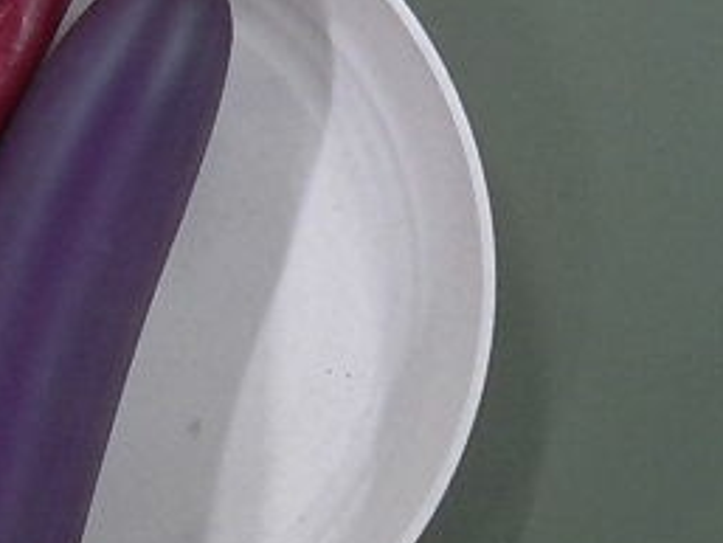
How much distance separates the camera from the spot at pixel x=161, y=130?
Approximately 0.266 m

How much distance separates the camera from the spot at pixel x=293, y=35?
Approximately 0.293 m

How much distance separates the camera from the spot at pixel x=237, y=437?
Approximately 0.294 m

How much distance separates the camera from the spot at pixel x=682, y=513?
Approximately 0.305 m

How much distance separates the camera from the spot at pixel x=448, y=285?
Approximately 0.283 m

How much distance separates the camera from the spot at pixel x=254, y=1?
Approximately 0.293 m

